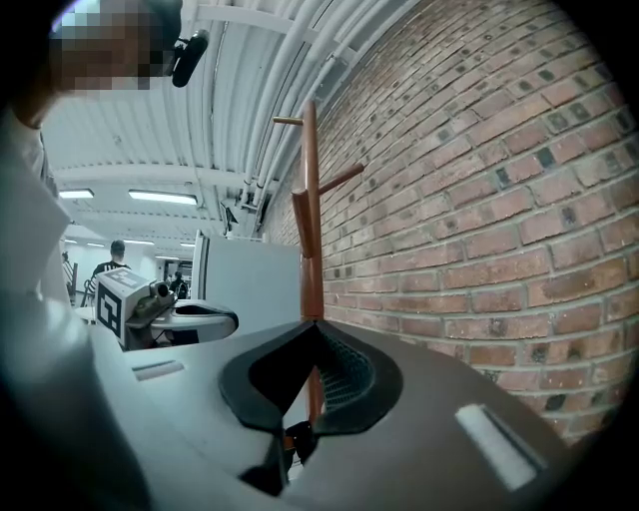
(1) Say how far the spot at pixel (223, 219) is from the spot at pixel (316, 315).
[a] 170.5 centimeters [b] 595.6 centimeters [c] 392.6 centimeters [d] 258.7 centimeters
Solution: c
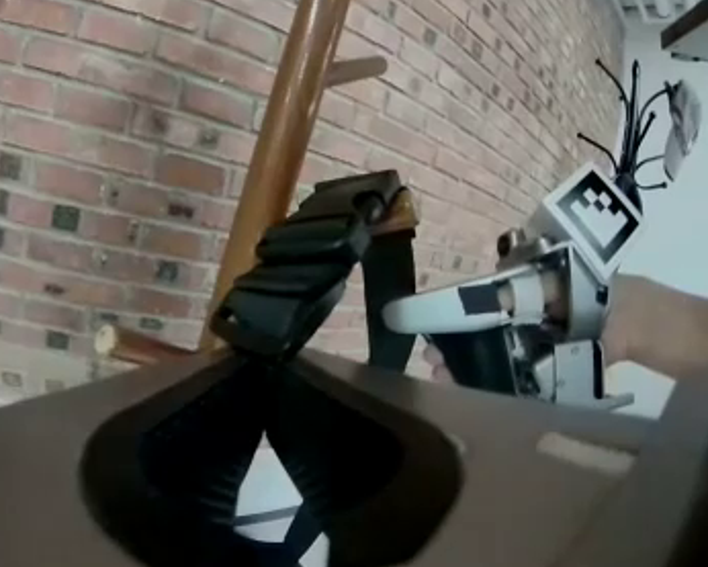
(2) Say how far the spot at pixel (37, 332) is from the spot at pixel (494, 224).
[a] 23.6 centimeters [b] 51.6 centimeters [c] 248.3 centimeters [d] 113.2 centimeters
Solution: d
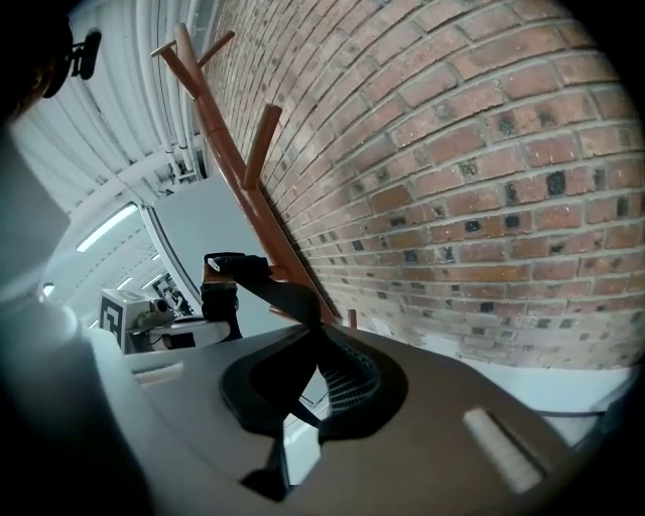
(3) Say how far the spot at pixel (277, 153) is from the spot at pixel (251, 126).
[a] 24.1 centimeters [b] 45.2 centimeters
Solution: a
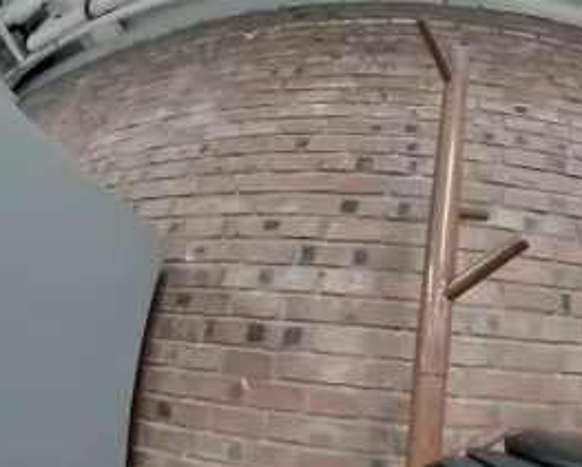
(4) Say how far the spot at pixel (153, 211) is from the spot at pixel (346, 169).
[a] 50.7 centimeters [b] 79.2 centimeters
Solution: a
